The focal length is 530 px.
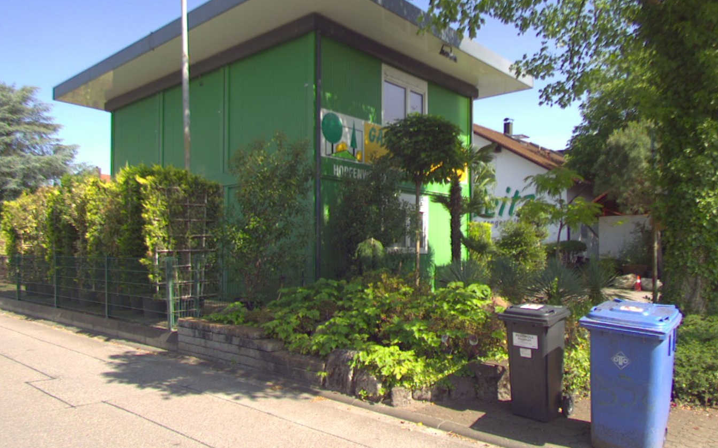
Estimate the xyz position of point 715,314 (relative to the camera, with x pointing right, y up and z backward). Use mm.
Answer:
(4262, -1057, -6426)

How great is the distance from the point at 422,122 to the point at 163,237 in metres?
5.32

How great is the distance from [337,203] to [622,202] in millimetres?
15149

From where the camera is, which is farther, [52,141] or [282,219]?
[52,141]

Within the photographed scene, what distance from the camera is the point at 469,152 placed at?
11.0 metres

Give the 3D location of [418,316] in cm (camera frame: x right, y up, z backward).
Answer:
(67, -102, -600)

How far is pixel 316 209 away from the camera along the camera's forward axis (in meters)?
10.2

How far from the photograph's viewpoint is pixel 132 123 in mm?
15502

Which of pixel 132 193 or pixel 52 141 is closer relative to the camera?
pixel 132 193

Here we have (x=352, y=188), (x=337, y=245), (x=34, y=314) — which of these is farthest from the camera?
(x=34, y=314)

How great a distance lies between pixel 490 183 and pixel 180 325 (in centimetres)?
1135

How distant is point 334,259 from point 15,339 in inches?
226

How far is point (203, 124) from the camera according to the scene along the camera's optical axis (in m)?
12.9

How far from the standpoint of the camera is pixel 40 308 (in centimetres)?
1152

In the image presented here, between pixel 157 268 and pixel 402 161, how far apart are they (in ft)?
15.9

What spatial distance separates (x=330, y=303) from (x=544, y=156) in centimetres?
3121

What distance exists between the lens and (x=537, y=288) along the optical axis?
7.59m

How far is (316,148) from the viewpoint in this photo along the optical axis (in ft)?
34.1

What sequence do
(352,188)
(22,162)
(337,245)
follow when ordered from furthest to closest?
(22,162) > (337,245) > (352,188)

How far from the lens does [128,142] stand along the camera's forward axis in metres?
15.6

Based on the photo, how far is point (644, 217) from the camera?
2077cm

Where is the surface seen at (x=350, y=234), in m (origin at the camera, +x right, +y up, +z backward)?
(-0.16, -0.20, -10.00)
